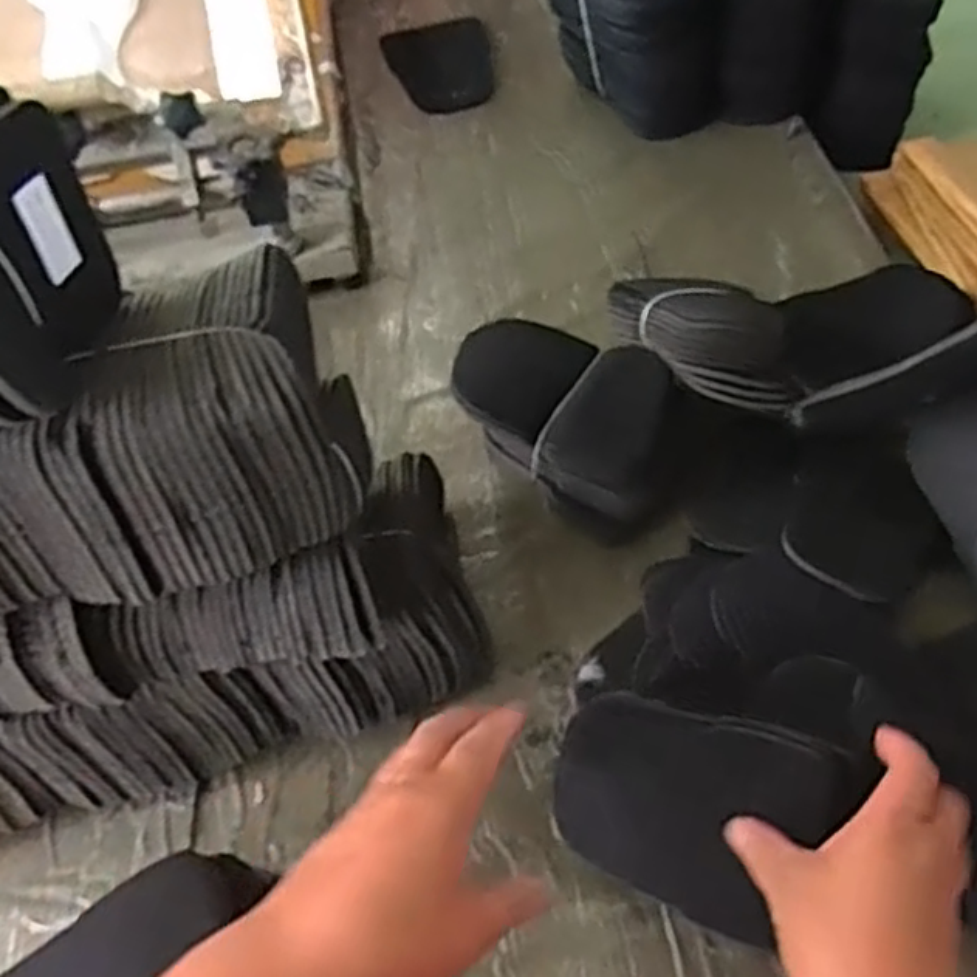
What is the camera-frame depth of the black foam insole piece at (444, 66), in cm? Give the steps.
Edges: (388, 68), (493, 47)
Actual size across the view ≈ 10.7 cm
Size in pixels = √((493 - 388)² + (68 - 47)²) = 107 px
Focal length ≈ 950 px
Depth = focal length × actual size / size in pixels = 950 × 10.7 / 107 = 95.0 cm
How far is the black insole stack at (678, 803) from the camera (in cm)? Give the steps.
Edges: (564, 731), (849, 819)
Actual size across the view ≈ 15.0 cm
Size in pixels = √((849 - 564)² + (819 - 731)²) = 298 px
Depth = focal length × actual size / size in pixels = 950 × 15.0 / 298 = 47.8 cm
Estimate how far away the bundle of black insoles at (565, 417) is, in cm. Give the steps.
Edges: (481, 325), (669, 508)
Actual size across the view ≈ 17.4 cm
Size in pixels = √((669 - 481)² + (508 - 325)²) = 262 px
Depth = focal length × actual size / size in pixels = 950 × 17.4 / 262 = 63.1 cm
